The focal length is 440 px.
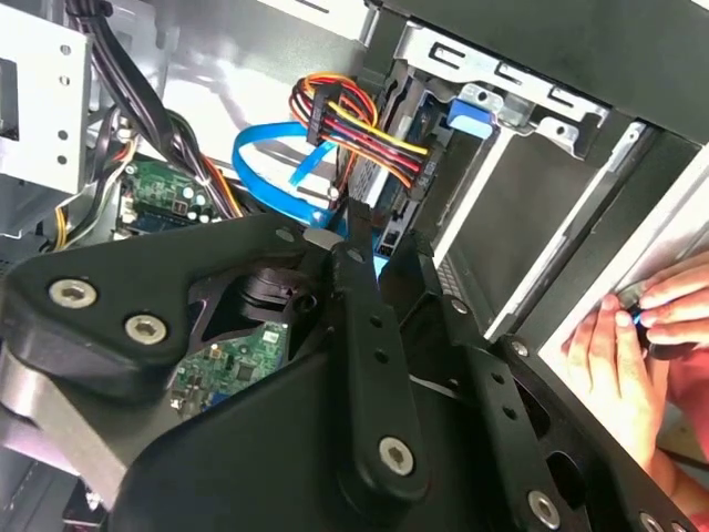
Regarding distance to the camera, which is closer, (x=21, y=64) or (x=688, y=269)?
(x=21, y=64)

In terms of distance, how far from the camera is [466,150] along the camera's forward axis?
181mm

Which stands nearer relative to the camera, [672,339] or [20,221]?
[20,221]

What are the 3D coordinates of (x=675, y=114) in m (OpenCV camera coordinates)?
(0.116, -0.054, 0.156)

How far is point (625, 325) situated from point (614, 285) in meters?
0.040

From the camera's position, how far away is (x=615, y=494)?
80 millimetres

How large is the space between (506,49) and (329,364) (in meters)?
0.120

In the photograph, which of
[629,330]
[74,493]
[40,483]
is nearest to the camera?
[74,493]

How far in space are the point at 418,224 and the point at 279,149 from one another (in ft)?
0.573

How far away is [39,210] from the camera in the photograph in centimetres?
21.0

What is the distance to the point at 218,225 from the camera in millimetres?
101

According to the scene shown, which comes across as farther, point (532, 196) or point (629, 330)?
point (629, 330)

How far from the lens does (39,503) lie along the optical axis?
1.101ft

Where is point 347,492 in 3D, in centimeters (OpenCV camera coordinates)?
(-0.1, 3.2, 6.1)

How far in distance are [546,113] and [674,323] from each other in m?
0.315

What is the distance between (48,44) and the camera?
5.70 inches

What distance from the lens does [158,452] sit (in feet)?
0.184

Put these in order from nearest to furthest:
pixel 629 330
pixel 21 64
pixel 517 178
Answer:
1. pixel 21 64
2. pixel 517 178
3. pixel 629 330

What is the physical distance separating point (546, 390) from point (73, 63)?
0.584 feet

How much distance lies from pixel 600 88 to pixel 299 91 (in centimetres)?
11.5

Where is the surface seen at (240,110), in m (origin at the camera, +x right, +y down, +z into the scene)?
(-0.081, -0.111, 0.317)

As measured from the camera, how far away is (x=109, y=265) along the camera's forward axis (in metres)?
0.074

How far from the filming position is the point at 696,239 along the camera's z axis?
0.398m
